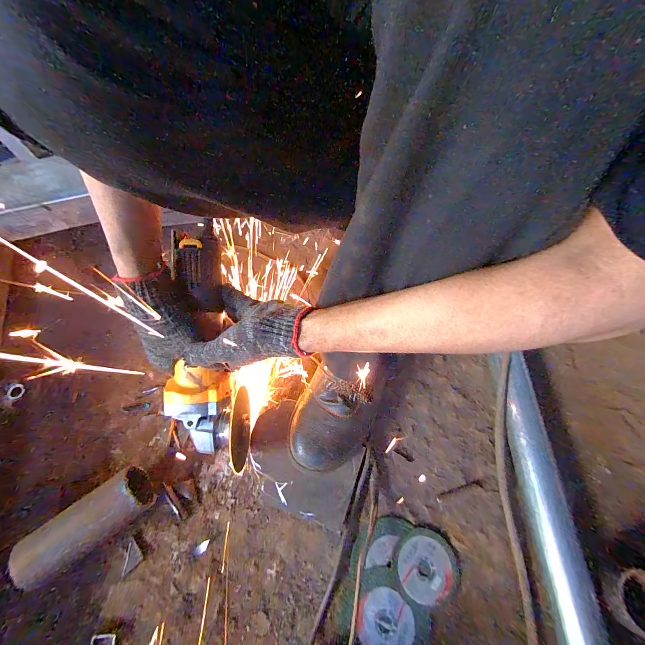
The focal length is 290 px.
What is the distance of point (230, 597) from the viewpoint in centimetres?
35.9

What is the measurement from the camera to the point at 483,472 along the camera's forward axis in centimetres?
40.8

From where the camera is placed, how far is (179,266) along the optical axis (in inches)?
13.14

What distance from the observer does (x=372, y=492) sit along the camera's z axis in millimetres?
388

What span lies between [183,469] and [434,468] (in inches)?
14.16

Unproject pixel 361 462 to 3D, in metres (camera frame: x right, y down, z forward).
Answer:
(0.055, 0.196, 0.400)

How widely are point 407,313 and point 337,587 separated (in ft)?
1.22

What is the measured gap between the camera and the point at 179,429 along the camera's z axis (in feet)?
1.42

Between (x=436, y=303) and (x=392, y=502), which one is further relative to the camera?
(x=392, y=502)

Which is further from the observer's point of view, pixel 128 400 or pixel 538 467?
pixel 128 400

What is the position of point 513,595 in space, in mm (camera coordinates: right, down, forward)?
(238, 340, 355)

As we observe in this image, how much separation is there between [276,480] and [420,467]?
205mm

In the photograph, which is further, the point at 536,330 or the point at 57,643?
the point at 57,643

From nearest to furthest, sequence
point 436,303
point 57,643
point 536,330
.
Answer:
point 536,330
point 436,303
point 57,643

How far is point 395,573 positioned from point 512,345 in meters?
0.35

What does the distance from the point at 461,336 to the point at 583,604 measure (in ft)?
1.30

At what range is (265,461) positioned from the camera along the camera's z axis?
0.40 metres

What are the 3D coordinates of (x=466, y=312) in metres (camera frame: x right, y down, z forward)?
(0.094, -0.007, 0.187)

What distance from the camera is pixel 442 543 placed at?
1.230ft

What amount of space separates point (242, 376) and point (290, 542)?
23.1 cm

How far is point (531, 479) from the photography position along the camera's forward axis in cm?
38.0

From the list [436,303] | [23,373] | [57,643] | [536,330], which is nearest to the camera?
[536,330]

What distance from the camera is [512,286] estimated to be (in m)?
0.18
